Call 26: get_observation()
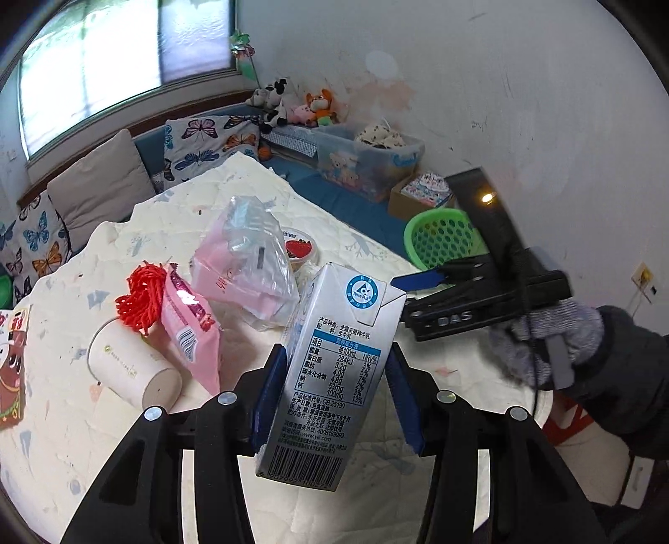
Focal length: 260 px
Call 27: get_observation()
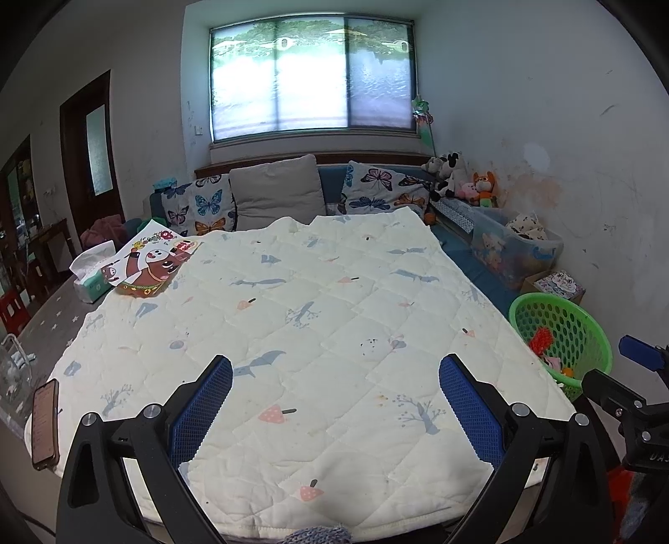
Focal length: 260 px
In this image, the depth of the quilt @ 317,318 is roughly 364 mm.
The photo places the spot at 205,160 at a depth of 1985 mm.
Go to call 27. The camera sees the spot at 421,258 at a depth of 513 mm.
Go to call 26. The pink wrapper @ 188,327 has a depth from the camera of 186 mm.
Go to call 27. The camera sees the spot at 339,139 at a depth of 2123 mm.
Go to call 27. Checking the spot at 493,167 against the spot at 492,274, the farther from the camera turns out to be the spot at 493,167.
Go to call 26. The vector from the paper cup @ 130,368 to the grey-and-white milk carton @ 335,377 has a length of 173 mm.
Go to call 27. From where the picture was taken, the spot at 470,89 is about 1189 mm away.
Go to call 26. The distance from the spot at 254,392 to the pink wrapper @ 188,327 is 139 mm.
